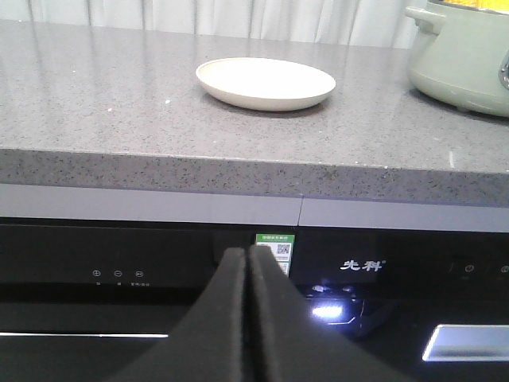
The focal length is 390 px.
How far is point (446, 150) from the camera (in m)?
0.434
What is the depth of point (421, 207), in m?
0.414
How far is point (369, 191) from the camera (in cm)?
40.1
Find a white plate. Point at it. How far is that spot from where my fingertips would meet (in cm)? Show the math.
Where the fingertips would meet: pixel (245, 273), depth ≈ 12.0 cm
White plate: pixel (258, 83), depth ≈ 60.4 cm
Forward = object depth - fingertip depth = 60.4 - 12.0 = 48.4 cm
Right of the fingertips ≈ 2.2 cm
Down from the fingertips ≈ -16.9 cm
Distance = √(forward² + right² + down²) = √(48.4² + 2.2² + (-16.9)²) = 51.3 cm
